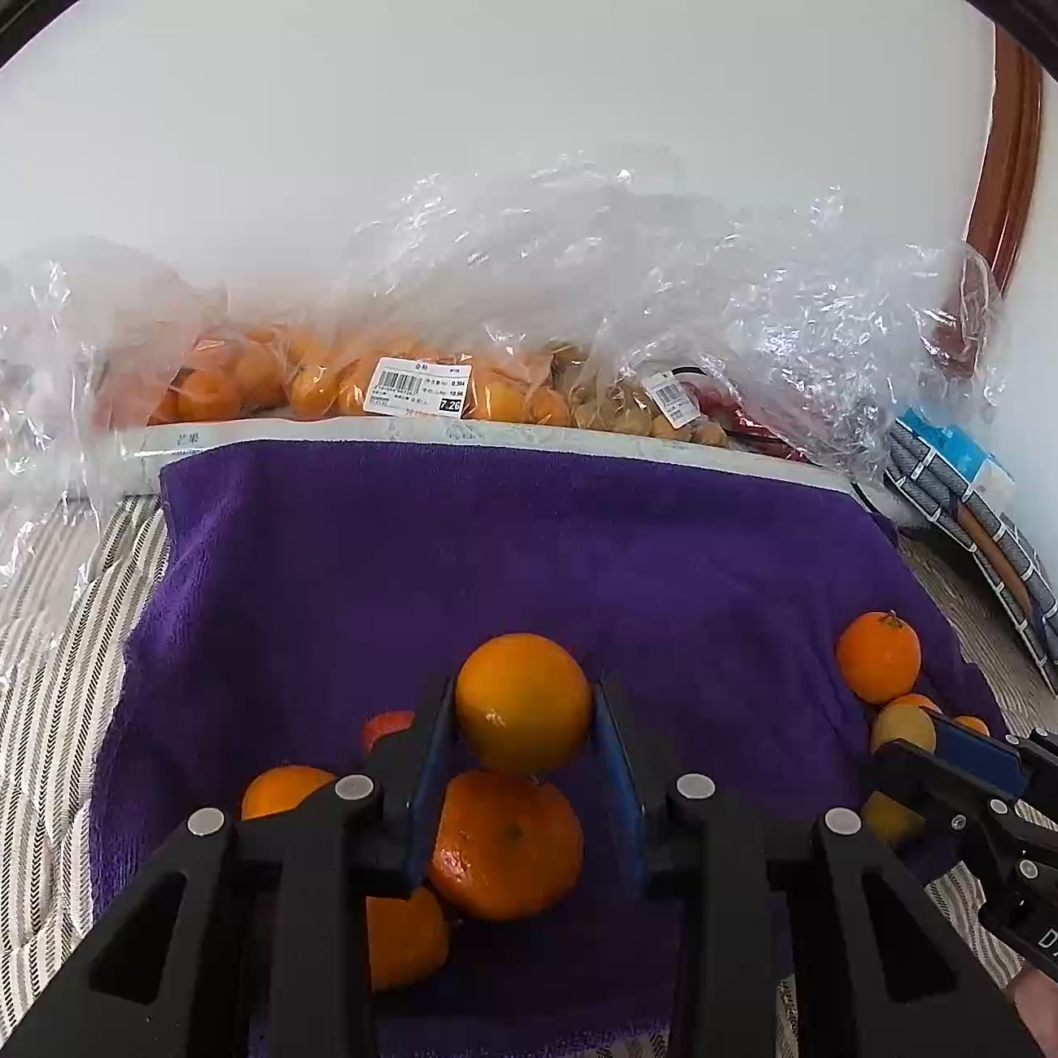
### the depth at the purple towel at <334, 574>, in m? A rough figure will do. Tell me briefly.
The depth of the purple towel at <334, 574> is 0.18m.

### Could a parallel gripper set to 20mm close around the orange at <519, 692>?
No

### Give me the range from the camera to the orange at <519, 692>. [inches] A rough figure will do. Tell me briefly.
From the lens, the orange at <519, 692> is about 4in away.

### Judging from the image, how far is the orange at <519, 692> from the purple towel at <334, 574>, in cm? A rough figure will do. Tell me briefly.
The orange at <519, 692> and the purple towel at <334, 574> sit about 10cm from each other.

